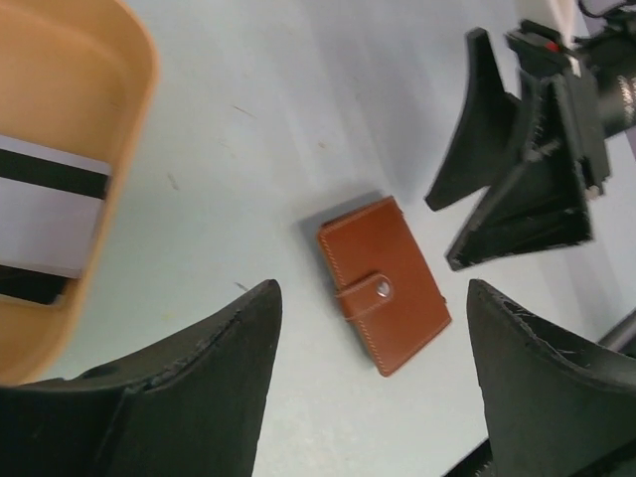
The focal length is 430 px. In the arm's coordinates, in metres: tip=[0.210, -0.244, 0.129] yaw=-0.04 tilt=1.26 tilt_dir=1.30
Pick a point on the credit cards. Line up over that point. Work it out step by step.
Credit cards: at (23, 214)
Going straight down, the gripper lands at: (250, 324)
Error right in the picture ≈ -0.111 m
Error up in the picture ≈ 0.040 m
Picture right, in the arm's axes = (cos(yaw), sin(yaw)) = (cos(-0.04), sin(-0.04)) = (0.999, -0.040)
Picture up, in the arm's axes = (-sin(yaw), cos(yaw)) = (0.040, 0.999)
Move = error right × picture right + error up × picture up = -0.111 × (0.999, -0.040) + 0.040 × (0.040, 0.999) = (-0.109, 0.044) m
New position = tip + move = (0.210, -0.244) + (-0.109, 0.044) = (0.101, -0.200) m
Distance to move = √((-0.109)² + 0.044²) = 0.118 m
Lined up already (within 0.02 m)? 0.118 ≥ 0.02, so no
